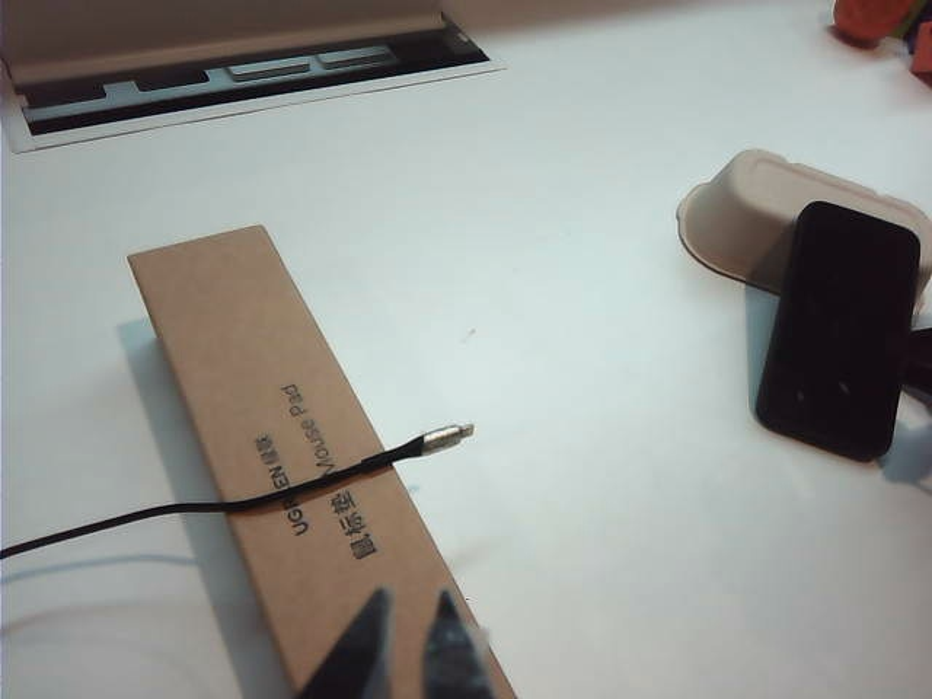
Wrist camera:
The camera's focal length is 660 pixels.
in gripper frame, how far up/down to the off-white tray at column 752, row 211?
down: 5.9 centimetres
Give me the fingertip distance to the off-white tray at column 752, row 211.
43.6 centimetres
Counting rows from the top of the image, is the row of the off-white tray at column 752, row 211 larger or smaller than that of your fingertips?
smaller
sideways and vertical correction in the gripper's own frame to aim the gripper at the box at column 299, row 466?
left: 6.4 centimetres, down: 9.0 centimetres
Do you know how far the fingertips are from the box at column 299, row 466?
18.3 centimetres
